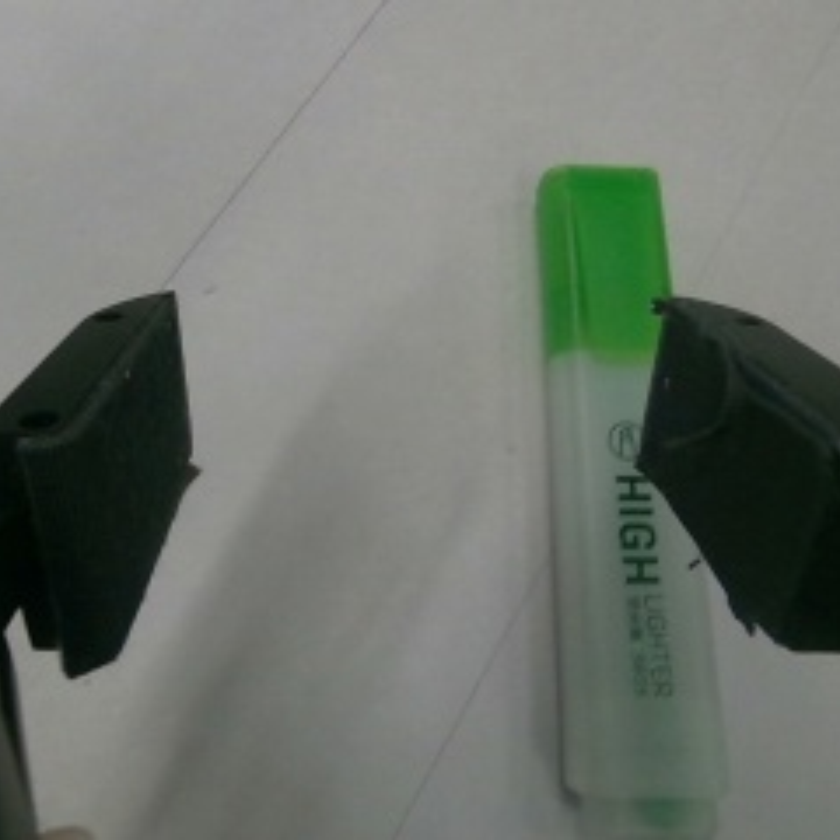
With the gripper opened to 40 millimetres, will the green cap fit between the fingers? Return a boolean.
True

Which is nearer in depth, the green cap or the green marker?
The green marker.

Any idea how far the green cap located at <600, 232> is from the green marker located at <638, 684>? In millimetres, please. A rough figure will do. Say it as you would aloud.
Eighty-two millimetres.

